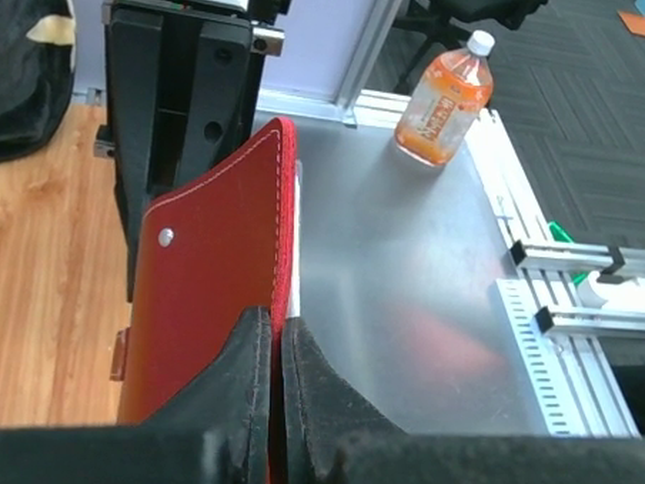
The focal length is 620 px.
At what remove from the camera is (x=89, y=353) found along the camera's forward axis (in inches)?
23.98

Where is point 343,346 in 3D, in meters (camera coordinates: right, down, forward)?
(0.022, 0.119, 0.709)

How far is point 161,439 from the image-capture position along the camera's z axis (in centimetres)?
3.5

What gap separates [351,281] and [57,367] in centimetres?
35.6

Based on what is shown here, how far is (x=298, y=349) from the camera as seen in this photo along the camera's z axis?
113 millimetres

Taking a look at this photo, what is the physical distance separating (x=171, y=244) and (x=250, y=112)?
5.71 inches

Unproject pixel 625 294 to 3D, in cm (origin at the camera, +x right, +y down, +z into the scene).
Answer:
(43.2, 7.6, 90.7)

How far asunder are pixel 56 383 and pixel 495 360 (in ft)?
1.659

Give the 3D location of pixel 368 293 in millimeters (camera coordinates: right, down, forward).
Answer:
(56, 64, 770)

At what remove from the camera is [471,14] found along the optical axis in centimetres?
228.3

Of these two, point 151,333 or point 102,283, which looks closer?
point 151,333

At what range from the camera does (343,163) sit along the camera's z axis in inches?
35.66

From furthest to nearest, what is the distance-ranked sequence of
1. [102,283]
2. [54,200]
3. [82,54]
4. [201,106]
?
[82,54] > [54,200] > [102,283] > [201,106]

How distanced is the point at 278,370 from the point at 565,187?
8.684ft

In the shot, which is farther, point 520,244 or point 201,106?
point 520,244

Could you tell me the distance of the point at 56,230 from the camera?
26.90 inches

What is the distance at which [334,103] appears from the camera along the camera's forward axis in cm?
98.2

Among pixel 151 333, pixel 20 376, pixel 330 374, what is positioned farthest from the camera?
pixel 20 376

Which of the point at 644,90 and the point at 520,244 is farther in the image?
the point at 644,90

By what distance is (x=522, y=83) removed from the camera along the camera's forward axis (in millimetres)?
2986

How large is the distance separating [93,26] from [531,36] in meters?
2.966

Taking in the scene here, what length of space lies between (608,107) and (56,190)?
2.975 meters

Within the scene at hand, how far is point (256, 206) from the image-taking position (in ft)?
0.484
